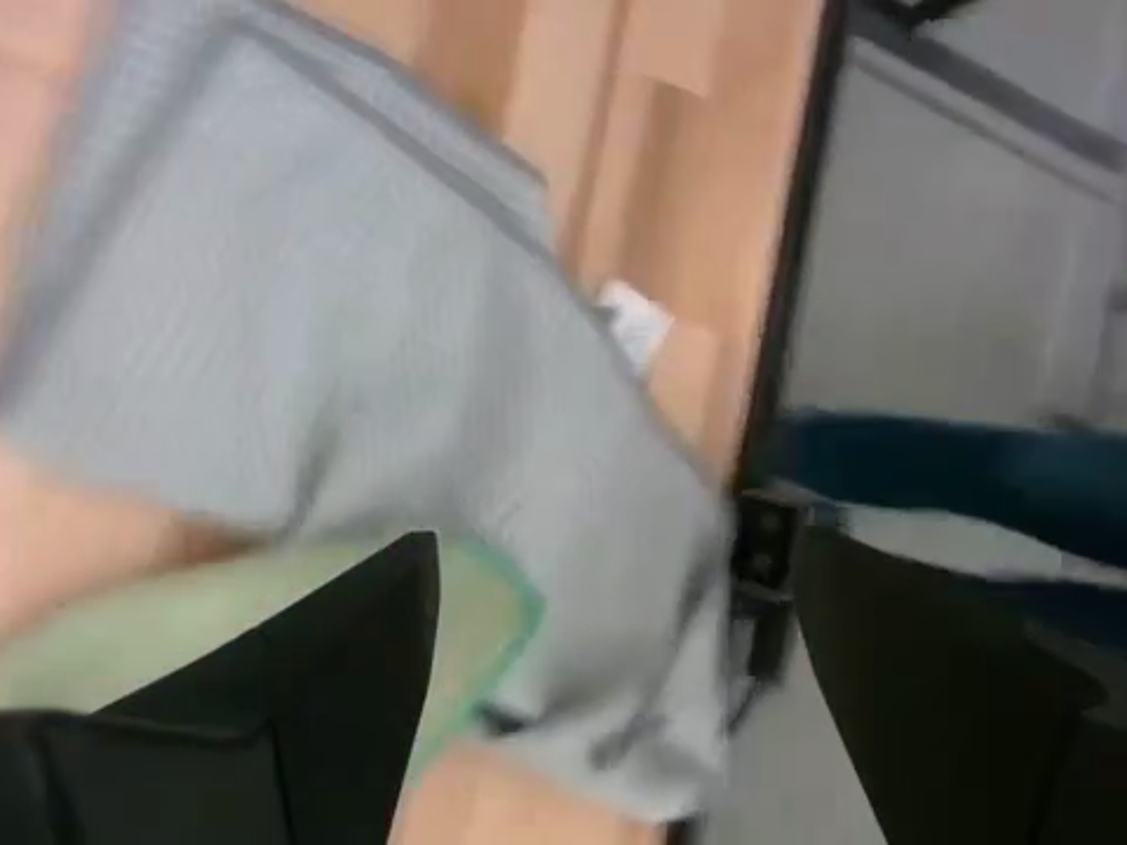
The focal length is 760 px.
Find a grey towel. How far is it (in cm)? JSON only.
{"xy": [348, 374], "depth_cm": 28.9}
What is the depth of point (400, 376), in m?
0.297
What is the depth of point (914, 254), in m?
1.451
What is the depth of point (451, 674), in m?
0.295
